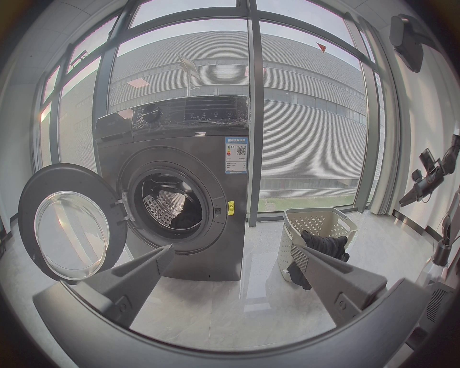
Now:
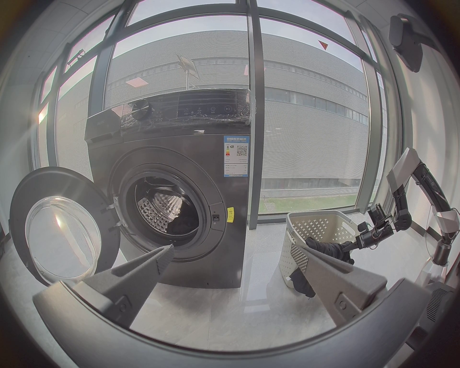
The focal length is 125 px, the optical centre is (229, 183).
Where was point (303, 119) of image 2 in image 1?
[301, 120]
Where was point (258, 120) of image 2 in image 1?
[258, 120]
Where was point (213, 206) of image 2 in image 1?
[216, 200]
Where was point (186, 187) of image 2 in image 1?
[191, 183]
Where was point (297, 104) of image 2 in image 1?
[298, 104]
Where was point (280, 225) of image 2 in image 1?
[279, 223]
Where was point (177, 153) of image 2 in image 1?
[184, 152]
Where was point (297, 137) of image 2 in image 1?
[295, 137]
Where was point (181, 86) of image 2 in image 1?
[183, 88]
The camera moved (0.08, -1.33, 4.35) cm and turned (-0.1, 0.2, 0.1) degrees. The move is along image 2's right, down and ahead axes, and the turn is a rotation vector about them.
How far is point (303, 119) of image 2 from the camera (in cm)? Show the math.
In image 1: (301, 120)
Lens distortion: too large to triangulate
Estimated depth ≈ 86.7 cm
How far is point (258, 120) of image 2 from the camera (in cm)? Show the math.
In image 1: (258, 120)
Lens distortion: too large to triangulate
Estimated depth ≈ 76.6 cm
